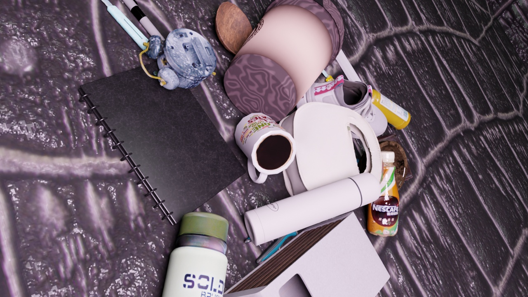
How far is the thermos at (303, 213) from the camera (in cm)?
59.7
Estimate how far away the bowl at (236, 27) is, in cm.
74.4
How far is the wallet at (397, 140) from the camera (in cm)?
90.8
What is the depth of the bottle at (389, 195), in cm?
75.7
